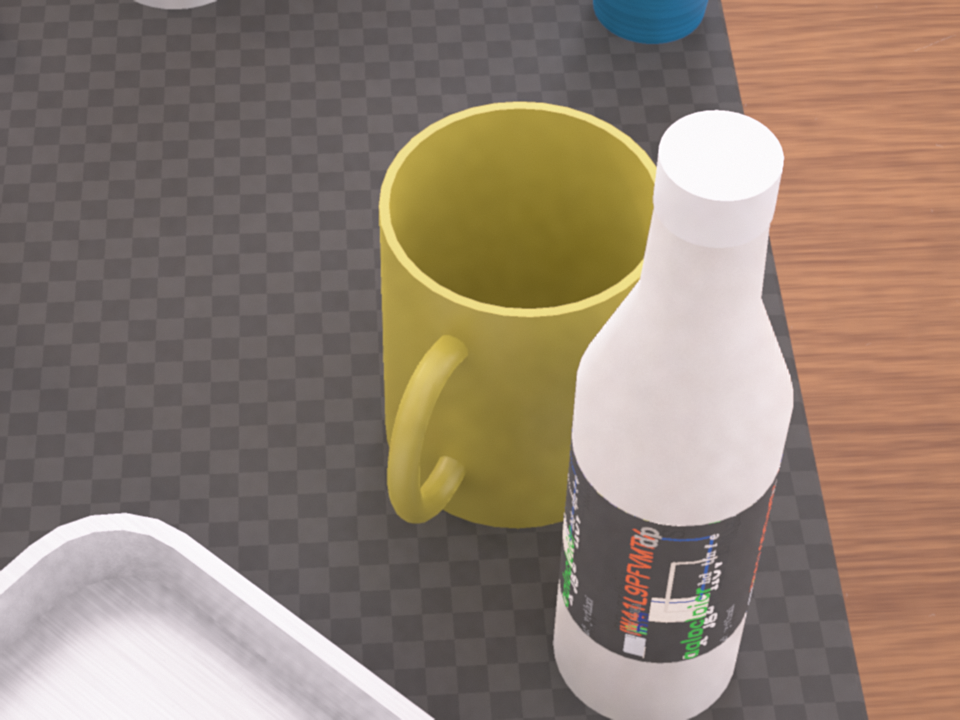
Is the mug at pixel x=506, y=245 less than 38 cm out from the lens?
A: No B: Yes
A
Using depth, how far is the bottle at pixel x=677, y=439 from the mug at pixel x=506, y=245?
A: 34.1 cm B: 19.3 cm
B
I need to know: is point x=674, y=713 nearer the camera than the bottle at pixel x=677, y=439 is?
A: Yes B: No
B
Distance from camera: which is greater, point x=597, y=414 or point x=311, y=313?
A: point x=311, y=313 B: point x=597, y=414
A
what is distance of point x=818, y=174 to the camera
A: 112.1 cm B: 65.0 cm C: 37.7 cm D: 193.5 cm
D
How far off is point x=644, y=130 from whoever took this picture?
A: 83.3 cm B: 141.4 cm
A
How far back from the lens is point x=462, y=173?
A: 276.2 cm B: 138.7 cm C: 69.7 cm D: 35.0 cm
C
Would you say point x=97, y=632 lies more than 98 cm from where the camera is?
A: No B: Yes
A
